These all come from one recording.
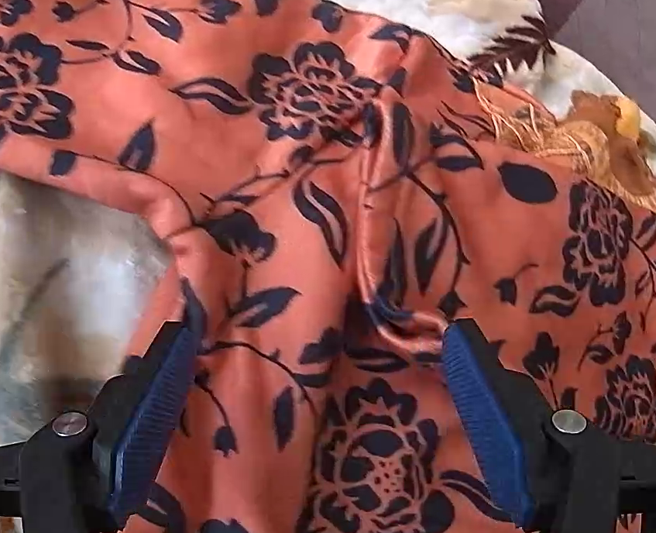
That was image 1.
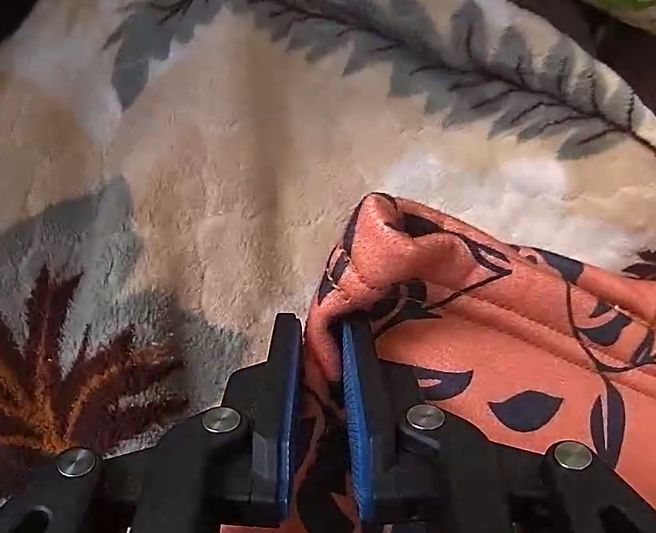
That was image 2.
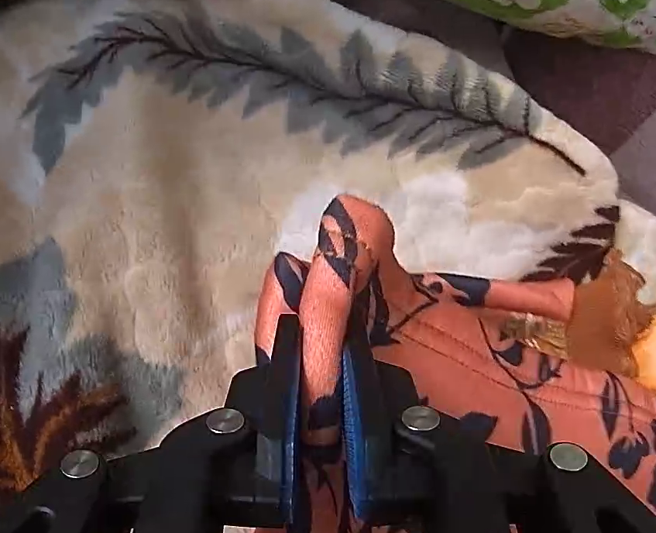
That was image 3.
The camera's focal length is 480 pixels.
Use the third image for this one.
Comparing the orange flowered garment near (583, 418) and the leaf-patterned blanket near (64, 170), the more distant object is the orange flowered garment.
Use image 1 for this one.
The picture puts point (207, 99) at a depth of 19.1 centimetres.
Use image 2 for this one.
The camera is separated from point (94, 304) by 12.6 centimetres.
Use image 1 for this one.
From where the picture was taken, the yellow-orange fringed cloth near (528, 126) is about 26.3 centimetres away.
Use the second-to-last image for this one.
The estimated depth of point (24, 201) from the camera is 12.7 centimetres.
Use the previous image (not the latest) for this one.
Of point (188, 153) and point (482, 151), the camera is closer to point (188, 153).
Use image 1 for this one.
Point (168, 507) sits 12.6 centimetres from the camera.
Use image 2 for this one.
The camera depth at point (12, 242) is 12.4 centimetres.
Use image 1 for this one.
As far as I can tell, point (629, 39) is 37.9 centimetres from the camera.
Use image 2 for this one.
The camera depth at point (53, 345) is 12.2 centimetres.
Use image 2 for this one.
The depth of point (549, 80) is 17.2 centimetres.
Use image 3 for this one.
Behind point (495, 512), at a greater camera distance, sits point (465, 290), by 11.4 centimetres.
